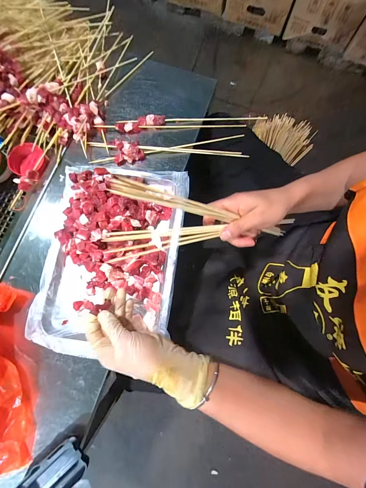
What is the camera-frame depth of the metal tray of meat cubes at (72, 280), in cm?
37.5
